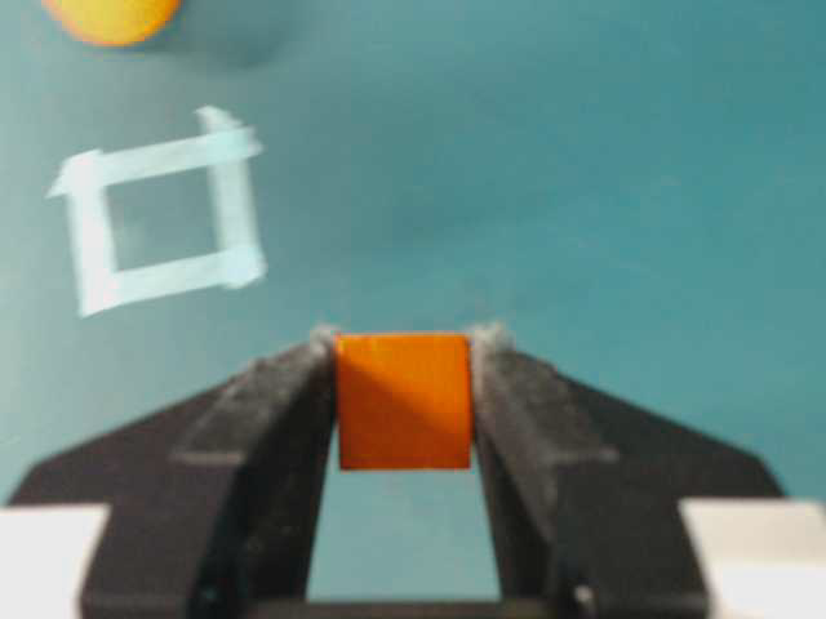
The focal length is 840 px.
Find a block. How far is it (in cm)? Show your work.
Location: (403, 401)
Edges: (402, 334), (404, 470)
Span in pixels = √((404 - 402)² + (470 - 334)²) = 136 px
True span ≈ 2.4 cm
Depth = focal length × true span / span in pixels = 840 × 2.4 / 136 = 14.8 cm
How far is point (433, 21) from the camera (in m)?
0.321
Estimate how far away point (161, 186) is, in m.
0.312
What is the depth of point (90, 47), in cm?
31.8
